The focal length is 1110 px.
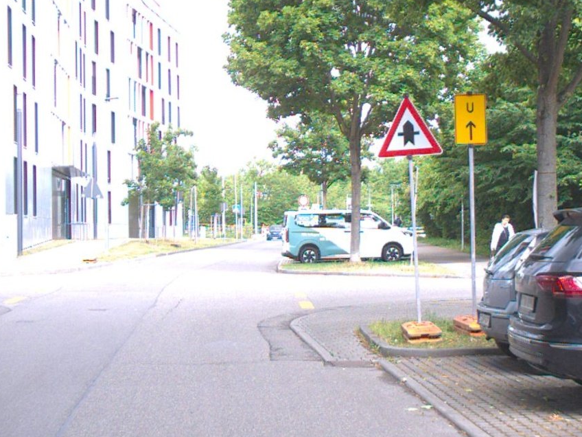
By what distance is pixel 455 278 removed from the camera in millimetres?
29438

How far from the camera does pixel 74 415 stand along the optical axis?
351 inches

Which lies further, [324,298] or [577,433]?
[324,298]

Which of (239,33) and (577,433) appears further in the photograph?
(239,33)

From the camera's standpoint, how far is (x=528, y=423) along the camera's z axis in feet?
28.2

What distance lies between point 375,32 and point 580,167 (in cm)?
936

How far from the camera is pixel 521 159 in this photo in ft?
123

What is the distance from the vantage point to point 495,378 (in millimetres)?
11054

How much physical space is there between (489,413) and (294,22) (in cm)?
2507

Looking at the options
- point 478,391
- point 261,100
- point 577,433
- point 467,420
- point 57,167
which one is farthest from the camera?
point 57,167

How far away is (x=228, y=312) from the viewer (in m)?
19.8

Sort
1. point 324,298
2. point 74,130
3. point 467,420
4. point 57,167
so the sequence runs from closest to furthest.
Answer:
point 467,420, point 324,298, point 57,167, point 74,130

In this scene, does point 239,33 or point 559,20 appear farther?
point 239,33

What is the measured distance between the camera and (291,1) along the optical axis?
120 feet

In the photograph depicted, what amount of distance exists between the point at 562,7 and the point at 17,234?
29433 millimetres

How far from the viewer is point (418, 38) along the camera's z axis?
109 feet

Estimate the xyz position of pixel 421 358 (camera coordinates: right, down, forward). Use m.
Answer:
(1.50, 1.54, 12.93)

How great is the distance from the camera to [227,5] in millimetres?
36409

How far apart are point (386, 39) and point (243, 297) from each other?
38.1 feet

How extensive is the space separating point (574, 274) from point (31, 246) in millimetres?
41827

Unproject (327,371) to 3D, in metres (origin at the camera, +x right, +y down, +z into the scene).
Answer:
(0.38, 1.56, 11.87)

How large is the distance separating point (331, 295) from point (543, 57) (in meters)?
10.7

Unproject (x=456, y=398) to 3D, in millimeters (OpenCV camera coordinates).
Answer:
(1473, 1538, 10011)
